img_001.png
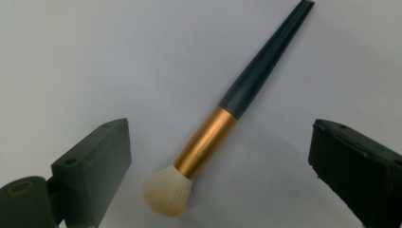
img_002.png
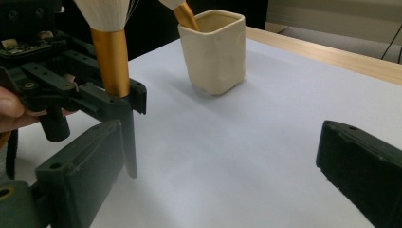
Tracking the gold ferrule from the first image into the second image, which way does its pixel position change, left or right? Left.
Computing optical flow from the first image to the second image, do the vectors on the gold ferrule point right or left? Left.
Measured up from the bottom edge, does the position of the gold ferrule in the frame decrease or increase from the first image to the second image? Increase.
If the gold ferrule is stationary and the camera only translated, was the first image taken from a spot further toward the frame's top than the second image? Yes.
